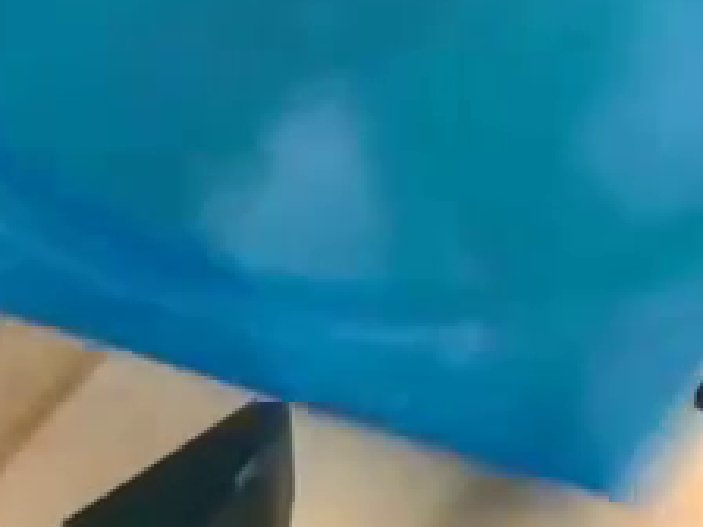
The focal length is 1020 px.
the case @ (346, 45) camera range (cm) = 13.3
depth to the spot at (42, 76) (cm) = 12.3
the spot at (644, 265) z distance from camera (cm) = 14.1
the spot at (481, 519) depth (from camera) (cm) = 13.4
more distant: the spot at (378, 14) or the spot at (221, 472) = spot at (378, 14)
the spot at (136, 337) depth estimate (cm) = 12.4
